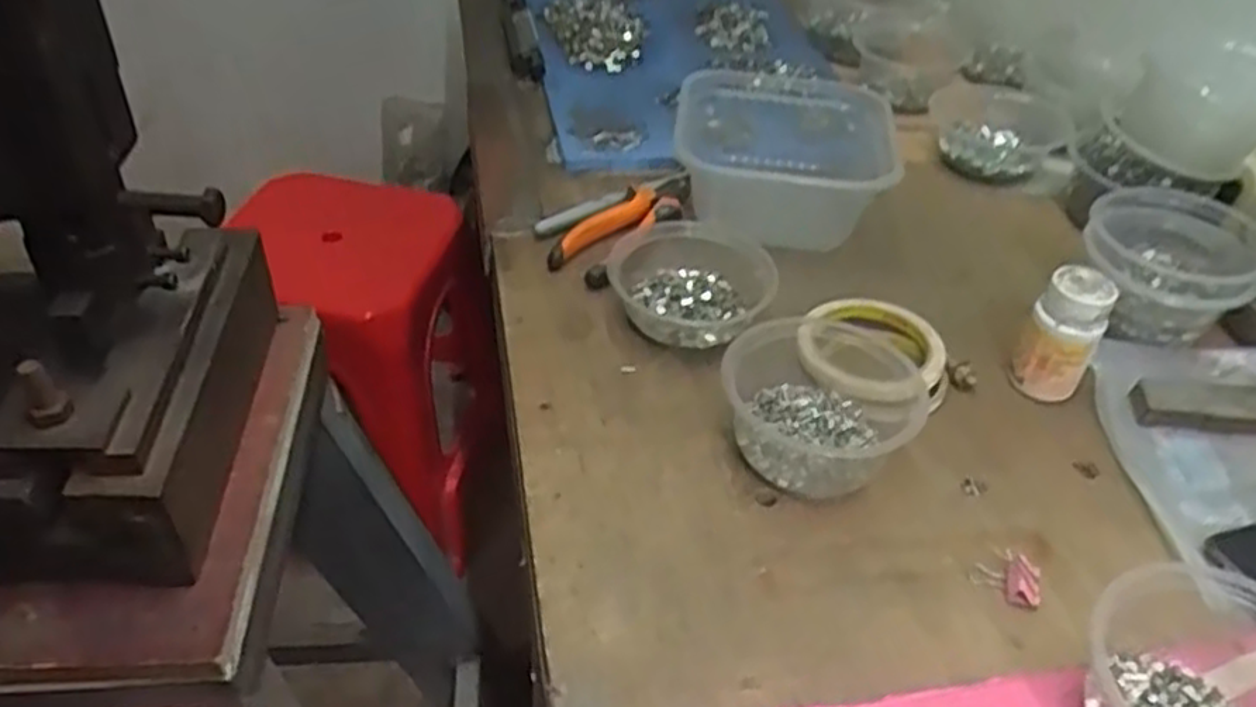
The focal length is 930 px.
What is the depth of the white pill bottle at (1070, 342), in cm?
60.0
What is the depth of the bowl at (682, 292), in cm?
66.2
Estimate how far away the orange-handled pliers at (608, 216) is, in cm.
74.1
